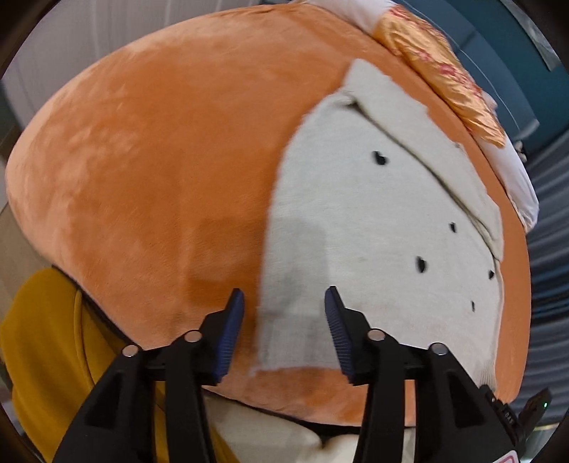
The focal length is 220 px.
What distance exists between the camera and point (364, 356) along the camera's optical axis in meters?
0.068

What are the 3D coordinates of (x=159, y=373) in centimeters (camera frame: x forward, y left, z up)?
(6.2, 4.8, -5.0)

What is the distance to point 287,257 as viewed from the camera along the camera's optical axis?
0.146m

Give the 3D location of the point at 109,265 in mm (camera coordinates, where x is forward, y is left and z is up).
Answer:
(108, 114, -17)

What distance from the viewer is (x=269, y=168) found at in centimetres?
17.1

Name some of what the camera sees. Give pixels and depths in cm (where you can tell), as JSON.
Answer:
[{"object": "orange satin cloth", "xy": [445, 75]}, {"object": "orange plush blanket", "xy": [159, 159], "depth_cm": 14.0}, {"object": "mustard yellow garment", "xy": [42, 356]}, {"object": "small cream knit sweater", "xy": [373, 227], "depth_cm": 19.2}]

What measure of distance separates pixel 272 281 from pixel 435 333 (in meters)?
0.196

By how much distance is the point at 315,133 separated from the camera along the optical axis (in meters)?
0.192

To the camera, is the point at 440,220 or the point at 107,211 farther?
the point at 440,220

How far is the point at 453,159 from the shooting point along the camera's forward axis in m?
0.351

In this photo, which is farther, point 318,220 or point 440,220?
point 440,220

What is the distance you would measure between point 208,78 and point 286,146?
4.90 inches

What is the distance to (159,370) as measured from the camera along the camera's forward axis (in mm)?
62

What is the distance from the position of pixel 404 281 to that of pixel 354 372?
156 millimetres

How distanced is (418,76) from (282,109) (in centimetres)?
84.9

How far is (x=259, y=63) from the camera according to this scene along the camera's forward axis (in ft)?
0.719

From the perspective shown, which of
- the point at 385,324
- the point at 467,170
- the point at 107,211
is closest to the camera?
the point at 107,211

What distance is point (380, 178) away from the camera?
0.711ft
